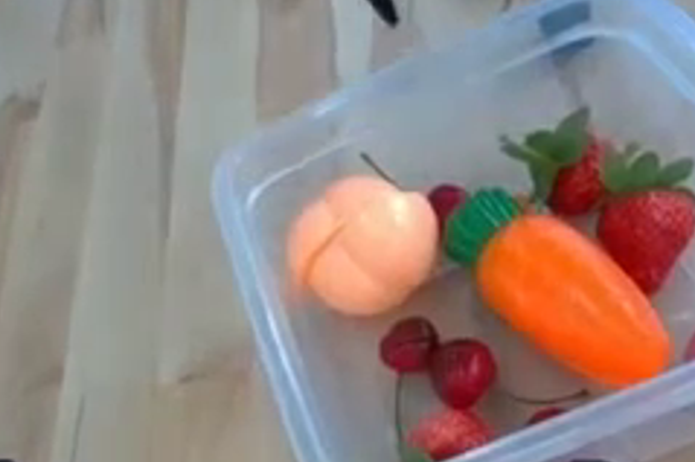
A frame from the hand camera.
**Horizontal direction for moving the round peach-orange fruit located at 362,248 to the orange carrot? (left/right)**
Right.

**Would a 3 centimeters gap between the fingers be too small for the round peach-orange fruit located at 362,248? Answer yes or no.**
Yes.

